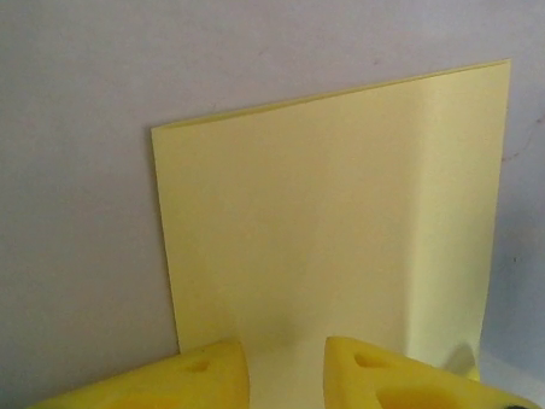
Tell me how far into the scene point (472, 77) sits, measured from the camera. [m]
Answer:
0.112
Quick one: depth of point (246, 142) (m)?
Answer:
0.080
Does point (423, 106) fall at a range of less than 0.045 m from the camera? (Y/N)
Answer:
N
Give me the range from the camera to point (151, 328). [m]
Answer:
0.079
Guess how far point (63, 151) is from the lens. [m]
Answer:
0.063
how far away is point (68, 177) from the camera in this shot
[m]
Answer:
0.064
